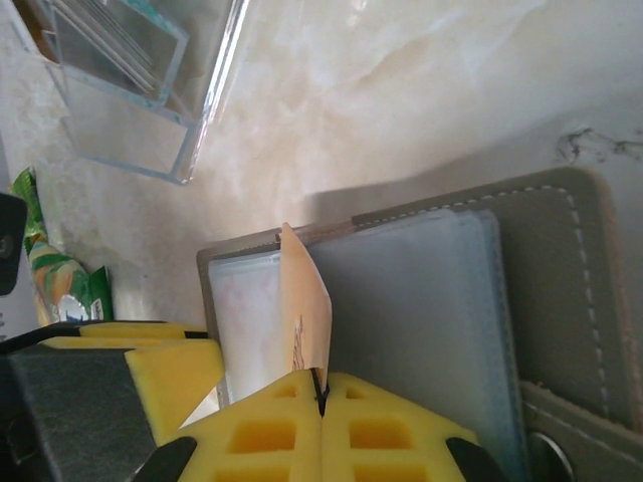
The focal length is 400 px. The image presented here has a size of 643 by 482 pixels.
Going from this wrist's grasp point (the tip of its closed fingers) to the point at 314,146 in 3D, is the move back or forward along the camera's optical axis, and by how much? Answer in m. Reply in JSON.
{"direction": "forward", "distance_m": 0.029}

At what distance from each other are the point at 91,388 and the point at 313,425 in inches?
3.92

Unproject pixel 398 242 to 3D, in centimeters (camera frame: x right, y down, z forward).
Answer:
(1.7, -0.1, 8.8)

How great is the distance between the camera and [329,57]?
0.369ft

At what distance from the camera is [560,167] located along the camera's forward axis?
0.07 meters

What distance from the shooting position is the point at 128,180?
0.23 metres

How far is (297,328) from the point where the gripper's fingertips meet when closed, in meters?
0.02

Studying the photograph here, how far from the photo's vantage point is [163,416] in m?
0.14

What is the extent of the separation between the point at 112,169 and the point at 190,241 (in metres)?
0.10

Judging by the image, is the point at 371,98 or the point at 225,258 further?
the point at 225,258

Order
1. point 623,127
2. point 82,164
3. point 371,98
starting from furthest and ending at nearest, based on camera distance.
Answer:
point 82,164, point 371,98, point 623,127

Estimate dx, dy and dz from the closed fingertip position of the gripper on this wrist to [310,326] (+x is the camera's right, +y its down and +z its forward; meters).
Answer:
(-0.003, -0.015, 0.007)

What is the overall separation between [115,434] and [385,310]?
10.5 centimetres

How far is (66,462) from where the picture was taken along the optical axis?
12.9 centimetres

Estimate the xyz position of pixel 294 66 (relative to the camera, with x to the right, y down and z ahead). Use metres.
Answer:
(-0.008, -0.056, 0.123)

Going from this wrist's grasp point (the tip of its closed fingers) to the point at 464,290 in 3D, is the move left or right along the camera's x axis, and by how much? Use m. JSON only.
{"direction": "right", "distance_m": 0.027}

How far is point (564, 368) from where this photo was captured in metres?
0.07

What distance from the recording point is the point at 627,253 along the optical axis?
0.07 meters

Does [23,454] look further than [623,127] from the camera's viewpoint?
Yes

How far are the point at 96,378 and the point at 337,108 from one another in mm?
117

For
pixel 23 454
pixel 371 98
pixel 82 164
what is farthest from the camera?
pixel 82 164

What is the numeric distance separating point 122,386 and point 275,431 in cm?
8.6

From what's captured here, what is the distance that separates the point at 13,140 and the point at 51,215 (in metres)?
0.16

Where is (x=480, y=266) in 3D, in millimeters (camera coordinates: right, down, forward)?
(31, 4, 76)

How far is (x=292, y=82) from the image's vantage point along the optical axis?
124mm

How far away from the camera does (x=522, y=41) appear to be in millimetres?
77

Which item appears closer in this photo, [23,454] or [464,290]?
[464,290]
